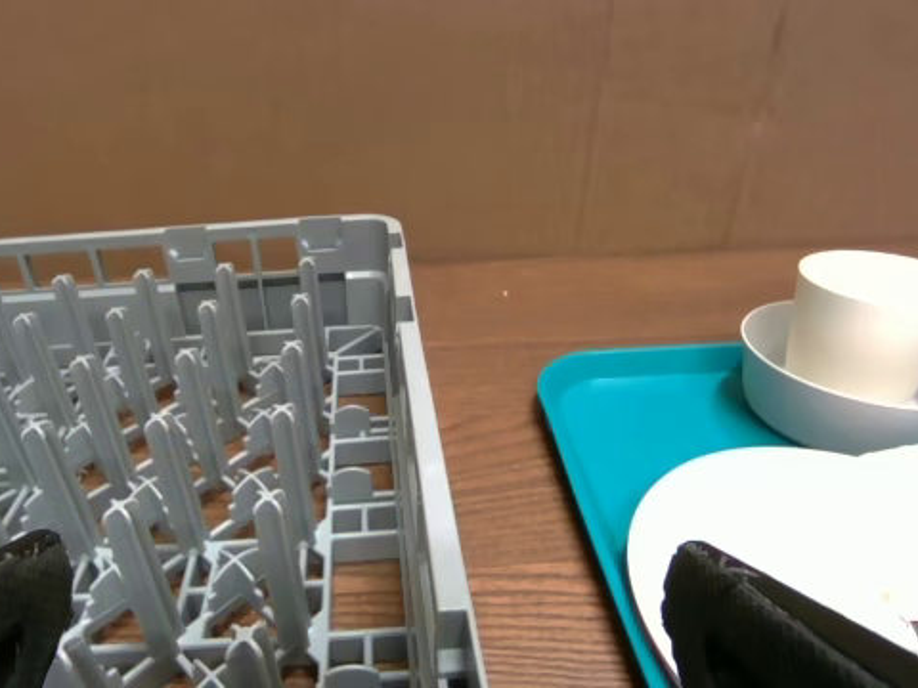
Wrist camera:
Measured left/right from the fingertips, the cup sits 25.6cm right.
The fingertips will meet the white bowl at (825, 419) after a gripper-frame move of 23.8cm right, 10.4cm down and 20.2cm forward.
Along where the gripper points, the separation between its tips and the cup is 21.3cm.
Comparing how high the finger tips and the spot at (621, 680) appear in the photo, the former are higher.
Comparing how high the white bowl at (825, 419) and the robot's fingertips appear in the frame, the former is higher.
